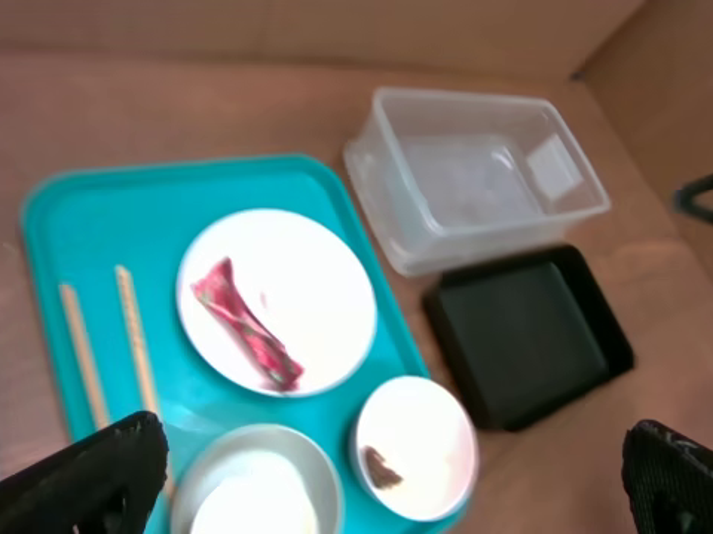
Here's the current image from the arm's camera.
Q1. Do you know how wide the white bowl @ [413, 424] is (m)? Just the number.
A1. 0.12

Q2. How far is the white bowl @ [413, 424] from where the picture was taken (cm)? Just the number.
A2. 47

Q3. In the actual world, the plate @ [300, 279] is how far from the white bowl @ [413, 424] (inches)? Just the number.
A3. 7

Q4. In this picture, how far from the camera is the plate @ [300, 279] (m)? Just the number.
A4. 0.49

